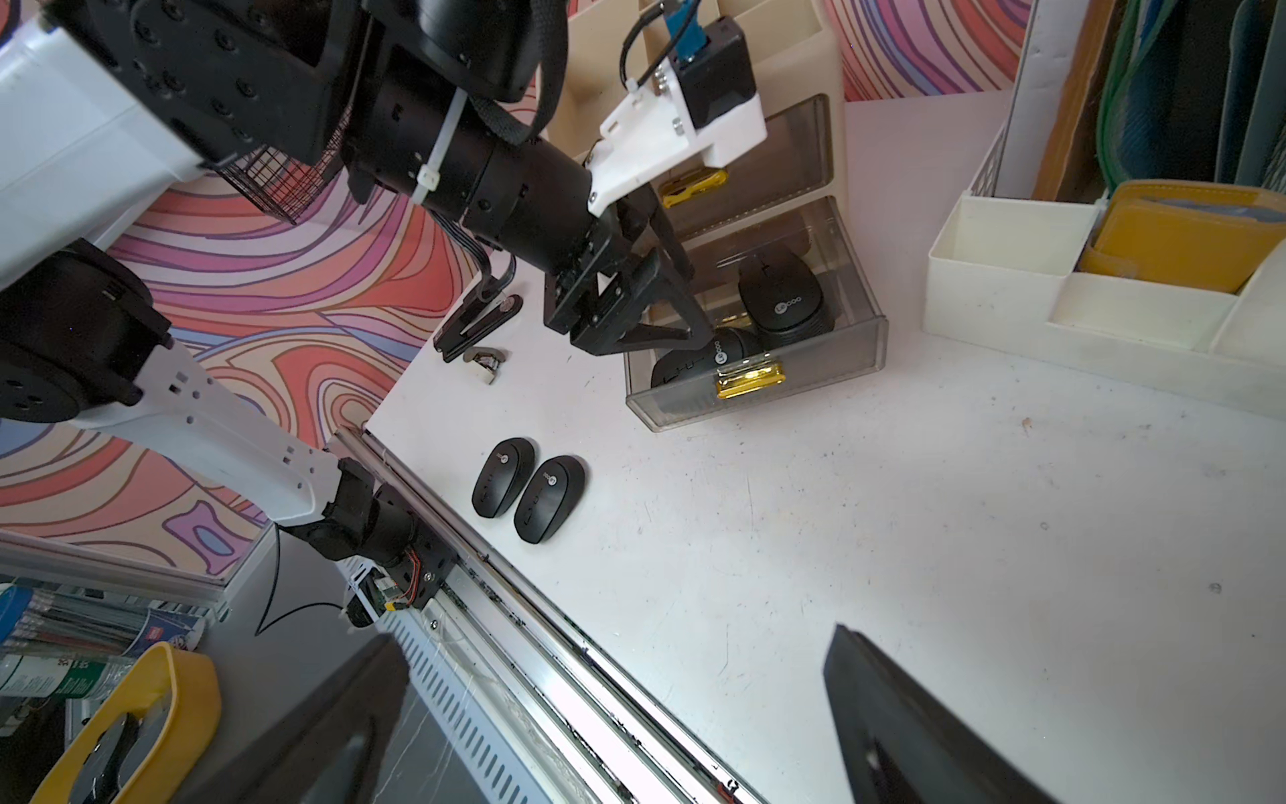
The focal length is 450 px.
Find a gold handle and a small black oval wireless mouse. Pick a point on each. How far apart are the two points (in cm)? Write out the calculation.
Gold handle: pixel (761, 375), depth ≈ 35.8 cm
Small black oval wireless mouse: pixel (779, 289), depth ≈ 37.7 cm
Difference across the image ≈ 7.2 cm
Depth difference = 37.7 - 35.8 = 1.9 cm
Straight-line distance = √(difference across the image² + depth difference²) = √(7.2² + 1.9²) = 7.4 cm
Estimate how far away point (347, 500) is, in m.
0.495
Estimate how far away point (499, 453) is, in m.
0.543
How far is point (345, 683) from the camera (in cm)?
7.9
